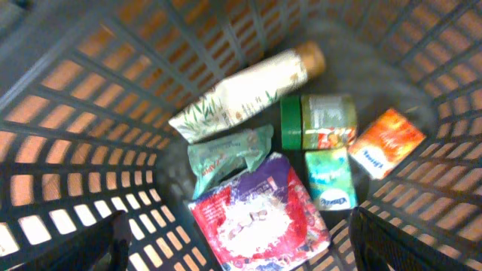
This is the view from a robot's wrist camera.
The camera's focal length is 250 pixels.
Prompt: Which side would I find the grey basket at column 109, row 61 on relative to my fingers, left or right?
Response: Left

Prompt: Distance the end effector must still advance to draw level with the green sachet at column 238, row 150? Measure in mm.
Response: 191 millimeters

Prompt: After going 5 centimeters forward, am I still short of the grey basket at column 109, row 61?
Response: Yep

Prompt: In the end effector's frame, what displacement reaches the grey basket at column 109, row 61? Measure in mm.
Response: 100 millimeters to the left, then 42 millimeters up, then 120 millimeters forward

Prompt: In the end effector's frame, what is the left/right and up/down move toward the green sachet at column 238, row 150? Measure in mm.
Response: 4 millimeters to the left, then 77 millimeters down

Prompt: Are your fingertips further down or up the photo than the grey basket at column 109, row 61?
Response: Down

